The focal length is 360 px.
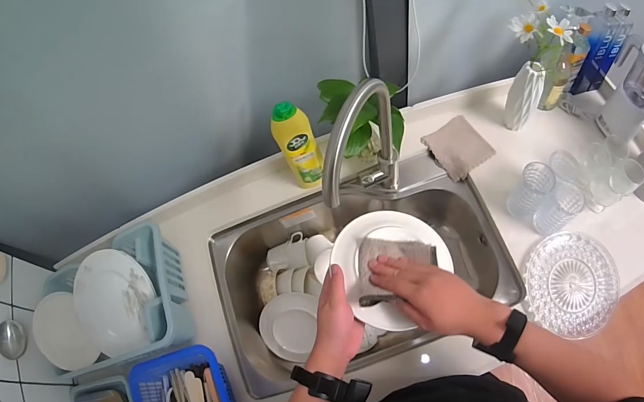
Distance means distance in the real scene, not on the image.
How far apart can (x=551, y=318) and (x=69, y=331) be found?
109.7cm

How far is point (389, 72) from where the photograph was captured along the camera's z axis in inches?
31.13

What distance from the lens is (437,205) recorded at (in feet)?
2.62

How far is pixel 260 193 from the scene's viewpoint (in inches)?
32.48

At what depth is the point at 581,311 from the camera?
1.836ft

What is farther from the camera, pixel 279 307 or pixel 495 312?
pixel 279 307

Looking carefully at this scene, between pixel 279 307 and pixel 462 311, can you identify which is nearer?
pixel 462 311

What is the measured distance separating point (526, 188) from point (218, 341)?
2.299 feet

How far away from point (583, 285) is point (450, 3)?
677 millimetres

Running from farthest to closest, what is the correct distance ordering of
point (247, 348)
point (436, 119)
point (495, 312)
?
point (436, 119) → point (247, 348) → point (495, 312)

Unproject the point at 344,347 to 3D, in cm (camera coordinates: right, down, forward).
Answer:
(2.8, 20.3, 46.7)

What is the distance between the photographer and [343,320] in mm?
472

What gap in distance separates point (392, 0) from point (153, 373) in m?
0.89

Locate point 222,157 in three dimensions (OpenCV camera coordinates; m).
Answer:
(-0.282, -0.124, 0.977)

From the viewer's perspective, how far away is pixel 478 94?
2.605ft

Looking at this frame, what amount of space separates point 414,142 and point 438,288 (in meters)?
0.45

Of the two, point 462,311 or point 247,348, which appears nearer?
point 462,311

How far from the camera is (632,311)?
110.6cm

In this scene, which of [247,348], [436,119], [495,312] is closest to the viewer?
[495,312]

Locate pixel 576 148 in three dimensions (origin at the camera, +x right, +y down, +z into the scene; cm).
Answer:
(60.7, -14.5, 69.7)

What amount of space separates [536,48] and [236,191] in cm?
71.1

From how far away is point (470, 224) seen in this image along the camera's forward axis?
748mm

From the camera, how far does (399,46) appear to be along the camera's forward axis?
2.361 feet
